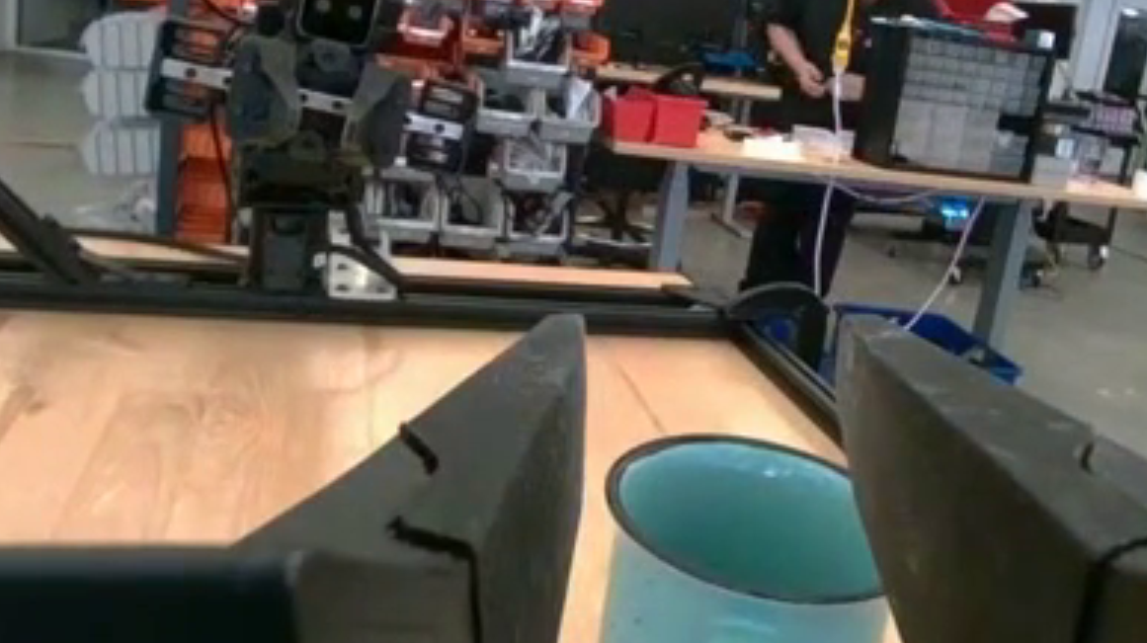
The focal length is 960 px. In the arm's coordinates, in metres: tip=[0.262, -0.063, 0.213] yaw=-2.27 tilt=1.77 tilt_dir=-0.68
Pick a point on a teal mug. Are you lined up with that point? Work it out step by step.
Teal mug: at (745, 608)
Spot straight below the gripper: below the picture
Gap right in the picture ≈ 0.050 m
Gap up in the picture ≈ 0.162 m
Picture right, in the arm's axes = (cos(yaw), sin(yaw)) = (cos(-2.27), sin(-2.27)) = (-0.644, -0.765)
Picture up, in the arm's axes = (-sin(yaw), cos(yaw)) = (0.765, -0.644)
Move = gap right * picture right + gap up * picture up = 0.050 * (-0.644, -0.765) + 0.162 * (0.765, -0.644) = (0.092, -0.143) m
Target = tip + move = (0.262, -0.063) + (0.092, -0.143) = (0.354, -0.206) m
Distance to move = sqrt(0.092^2 + (-0.143)^2) = 0.170 m
Lined up (within 0.02 m)? 0.170 >= 0.02, so no
